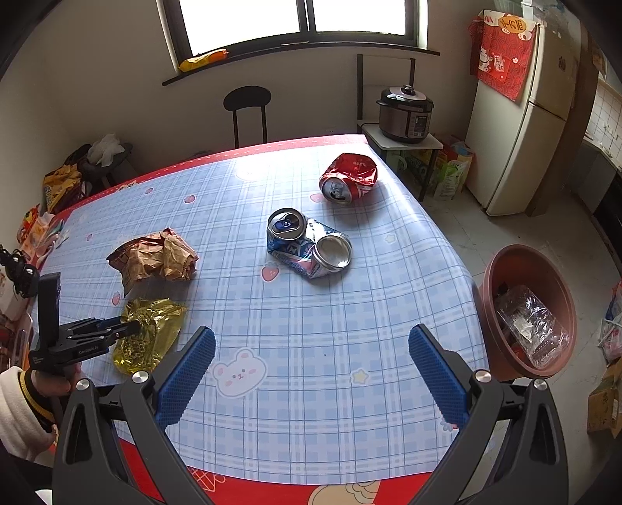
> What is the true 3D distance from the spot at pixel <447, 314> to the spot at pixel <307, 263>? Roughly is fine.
Around 19 cm.
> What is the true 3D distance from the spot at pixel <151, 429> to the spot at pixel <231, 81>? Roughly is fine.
Around 138 cm.
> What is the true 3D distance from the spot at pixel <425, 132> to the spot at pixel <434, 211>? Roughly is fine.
Around 53 cm.
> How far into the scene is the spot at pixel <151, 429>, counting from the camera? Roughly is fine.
Looks like 4 cm.
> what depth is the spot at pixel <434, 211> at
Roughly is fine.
Depth: 134 cm.
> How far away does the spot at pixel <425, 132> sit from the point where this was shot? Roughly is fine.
I'd estimate 99 cm.
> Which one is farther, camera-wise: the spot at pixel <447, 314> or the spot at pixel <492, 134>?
The spot at pixel <492, 134> is farther.
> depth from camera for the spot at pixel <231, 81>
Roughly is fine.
95 cm from the camera.
